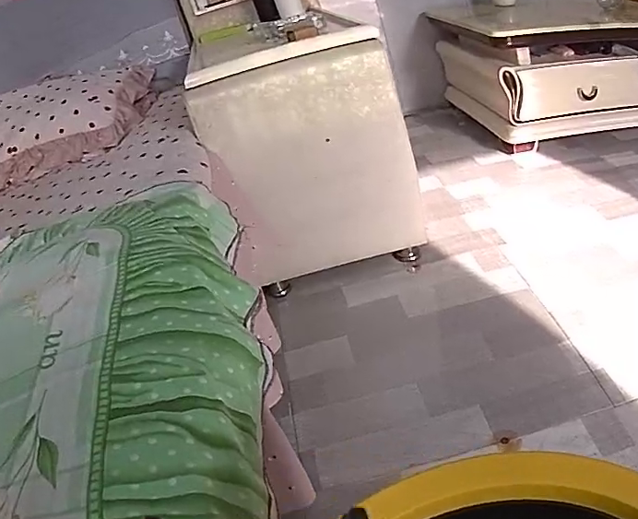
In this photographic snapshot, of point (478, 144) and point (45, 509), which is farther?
point (478, 144)

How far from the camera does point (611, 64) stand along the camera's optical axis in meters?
1.75

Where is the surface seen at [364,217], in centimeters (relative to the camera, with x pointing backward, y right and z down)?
(-137.4, 11.1, -10.4)

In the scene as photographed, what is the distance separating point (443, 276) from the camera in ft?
4.55

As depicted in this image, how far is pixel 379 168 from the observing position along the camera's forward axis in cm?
131.6

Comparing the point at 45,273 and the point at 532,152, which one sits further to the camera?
the point at 532,152

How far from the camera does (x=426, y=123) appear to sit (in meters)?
2.30

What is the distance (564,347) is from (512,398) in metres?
0.19

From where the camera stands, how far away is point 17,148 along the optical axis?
1516mm

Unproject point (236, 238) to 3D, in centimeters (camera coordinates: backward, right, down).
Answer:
(-87.3, -12.6, -3.4)

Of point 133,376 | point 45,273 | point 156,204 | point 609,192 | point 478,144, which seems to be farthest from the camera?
point 478,144

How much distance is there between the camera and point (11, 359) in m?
0.55

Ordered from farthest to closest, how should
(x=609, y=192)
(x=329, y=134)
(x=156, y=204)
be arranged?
(x=609, y=192) > (x=329, y=134) > (x=156, y=204)

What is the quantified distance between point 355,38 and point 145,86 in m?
0.83

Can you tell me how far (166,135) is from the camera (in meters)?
1.31

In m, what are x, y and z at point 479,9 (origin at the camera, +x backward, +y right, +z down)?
(-2.106, 0.665, -1.048)

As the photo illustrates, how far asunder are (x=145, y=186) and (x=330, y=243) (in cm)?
50.4

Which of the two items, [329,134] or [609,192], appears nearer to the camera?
[329,134]

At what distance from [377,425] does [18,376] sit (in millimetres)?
686

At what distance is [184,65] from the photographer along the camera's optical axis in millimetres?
1836

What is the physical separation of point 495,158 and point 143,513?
181.3 cm

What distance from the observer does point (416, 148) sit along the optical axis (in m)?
2.10

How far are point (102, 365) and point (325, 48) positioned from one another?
37.45 inches
